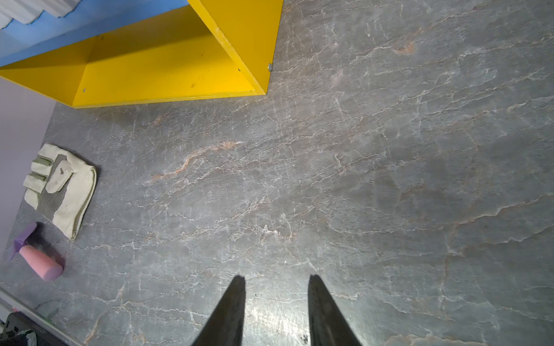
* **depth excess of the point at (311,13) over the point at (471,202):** 10 centimetres
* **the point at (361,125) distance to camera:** 23 centimetres
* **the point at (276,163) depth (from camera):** 26 centimetres
